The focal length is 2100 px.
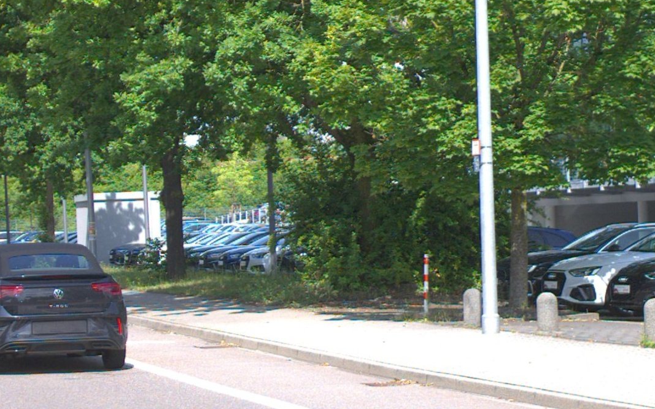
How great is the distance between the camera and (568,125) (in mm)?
27780

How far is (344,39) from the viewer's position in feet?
112

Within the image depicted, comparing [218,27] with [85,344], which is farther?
[218,27]

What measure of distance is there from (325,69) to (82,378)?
1202 cm

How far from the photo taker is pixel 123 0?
33.9 metres

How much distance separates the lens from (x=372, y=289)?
123 ft

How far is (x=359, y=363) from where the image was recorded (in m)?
24.4

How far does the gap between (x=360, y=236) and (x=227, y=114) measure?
3901mm

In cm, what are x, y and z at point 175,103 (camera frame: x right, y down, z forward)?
(-269, -177, 3728)

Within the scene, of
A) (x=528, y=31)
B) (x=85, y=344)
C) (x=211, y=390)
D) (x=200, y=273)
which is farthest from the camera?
(x=200, y=273)

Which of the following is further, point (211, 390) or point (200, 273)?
point (200, 273)

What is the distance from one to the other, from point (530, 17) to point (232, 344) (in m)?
6.20

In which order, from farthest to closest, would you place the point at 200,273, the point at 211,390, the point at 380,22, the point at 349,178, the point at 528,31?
1. the point at 200,273
2. the point at 349,178
3. the point at 528,31
4. the point at 380,22
5. the point at 211,390

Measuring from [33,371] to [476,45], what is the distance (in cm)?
746

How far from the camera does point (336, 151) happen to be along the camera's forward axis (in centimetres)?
3904

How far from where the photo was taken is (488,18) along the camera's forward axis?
2993 cm

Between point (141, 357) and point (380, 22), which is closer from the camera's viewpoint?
point (141, 357)

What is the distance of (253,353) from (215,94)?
499 inches

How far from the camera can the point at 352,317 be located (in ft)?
106

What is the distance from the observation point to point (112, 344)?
23784mm

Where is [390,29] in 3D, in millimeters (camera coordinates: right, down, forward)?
(841, -2308, 28036)

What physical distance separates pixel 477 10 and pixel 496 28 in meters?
1.61

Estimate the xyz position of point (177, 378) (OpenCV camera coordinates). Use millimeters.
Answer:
(-1665, 1916, 23222)
